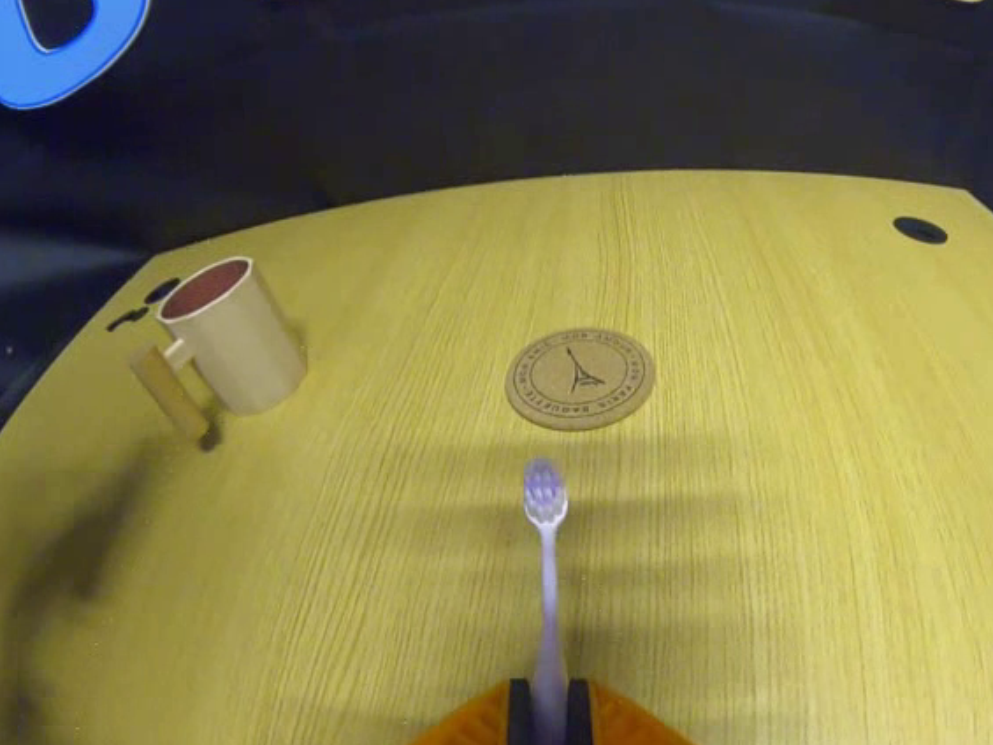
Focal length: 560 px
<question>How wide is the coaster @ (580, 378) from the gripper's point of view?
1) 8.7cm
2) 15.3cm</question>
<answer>1</answer>
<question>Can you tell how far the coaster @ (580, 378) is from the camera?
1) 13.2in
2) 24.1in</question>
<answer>1</answer>
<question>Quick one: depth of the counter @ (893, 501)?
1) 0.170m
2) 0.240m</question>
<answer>2</answer>
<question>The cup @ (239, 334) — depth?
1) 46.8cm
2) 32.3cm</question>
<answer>2</answer>
